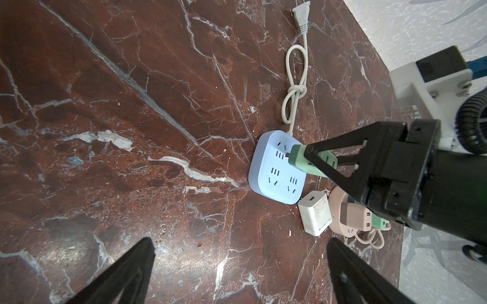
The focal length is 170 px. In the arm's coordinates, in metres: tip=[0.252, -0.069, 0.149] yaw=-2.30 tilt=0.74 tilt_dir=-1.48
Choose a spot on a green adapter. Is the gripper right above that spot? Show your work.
Green adapter: at (298, 160)
Spot straight below the gripper: (180, 200)
Error right in the picture ≈ 0.121 m
Error up in the picture ≈ 0.046 m
Picture right, in the arm's axes = (cos(yaw), sin(yaw)) = (cos(-2.30), sin(-2.30)) = (-0.666, -0.746)
Picture up, in the arm's axes = (-sin(yaw), cos(yaw)) = (0.746, -0.666)
Move = error right × picture right + error up × picture up = 0.121 × (-0.666, -0.746) + 0.046 × (0.746, -0.666) = (-0.046, -0.121) m
Goal = tip + move = (0.252, -0.069) + (-0.046, -0.121) = (0.206, -0.190) m
Distance to move = √((-0.046)² + (-0.121)²) = 0.129 m
Lined up (within 0.02 m)? 0.129 ≥ 0.02, so no
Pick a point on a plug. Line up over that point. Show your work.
Plug: at (301, 10)
Spot straight below the gripper: (180, 200)
Error right in the picture ≈ 0.200 m
Error up in the picture ≈ 0.302 m
Picture right, in the arm's axes = (cos(yaw), sin(yaw)) = (cos(-2.30), sin(-2.30)) = (-0.666, -0.746)
Picture up, in the arm's axes = (-sin(yaw), cos(yaw)) = (0.746, -0.666)
Move = error right × picture right + error up × picture up = 0.200 × (-0.666, -0.746) + 0.302 × (0.746, -0.666) = (0.092, -0.350) m
Goal = tip + move = (0.252, -0.069) + (0.092, -0.350) = (0.344, -0.419) m
Distance to move = √(0.092² + (-0.350)²) = 0.362 m
Lined up before moving (within 0.02 m)? 0.362 ≥ 0.02, so no
